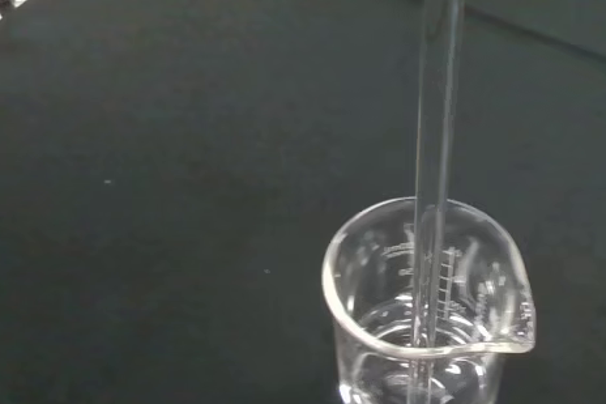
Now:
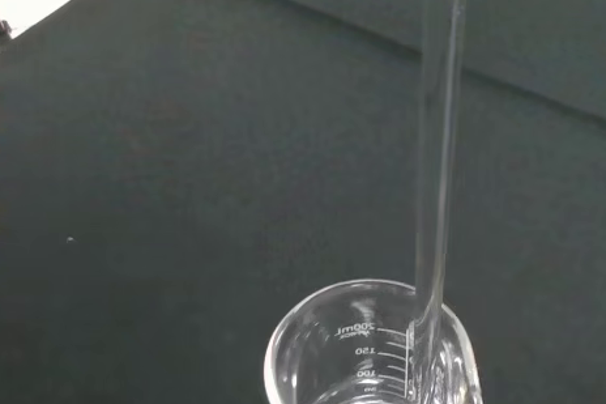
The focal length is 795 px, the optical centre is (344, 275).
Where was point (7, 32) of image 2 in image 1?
[11, 1]
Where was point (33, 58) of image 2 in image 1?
[57, 10]
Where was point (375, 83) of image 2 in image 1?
[398, 30]
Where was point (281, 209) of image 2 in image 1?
[311, 152]
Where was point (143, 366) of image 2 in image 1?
[185, 299]
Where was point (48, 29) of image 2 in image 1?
out of view
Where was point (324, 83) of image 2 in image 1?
[347, 31]
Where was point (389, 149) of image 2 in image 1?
[415, 93]
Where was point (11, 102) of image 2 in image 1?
[38, 53]
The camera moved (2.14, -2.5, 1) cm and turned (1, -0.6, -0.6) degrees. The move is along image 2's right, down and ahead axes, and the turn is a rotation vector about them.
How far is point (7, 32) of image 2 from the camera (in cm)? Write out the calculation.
In image 1: (11, 1)
Lens distortion: small
With the camera's turn undone = (11, 1) rotated by (-1, 0.6, 0.6) degrees = (25, 14)
Shift in x = 25 - 7 = 18 px
Pixels from centre = 25 - 344 = -319 px
Depth = (focal length × move right - pixels from centre × move ahead) / shift = (795 × 2.14 - (-319) × 1) / 18 = (1701.3 - (-319)) / 18 = 2020.3 / 18 = 112.2 cm
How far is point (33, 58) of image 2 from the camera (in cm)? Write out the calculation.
In image 1: (57, 10)
Lens distortion: small
With the camera's turn undone = (57, 10) rotated by (-1, 0.6, 0.6) degrees = (71, 23)
Shift in x = 71 - 33 = 38 px
Pixels from centre = 71 - 344 = -273 px
Depth = (focal length × move right - pixels from centre × move ahead) / shift = (795 × 2.14 - (-273) × 1) / 38 = (1701.3 - (-273)) / 38 = 1974.3 / 38 = 52.0 cm
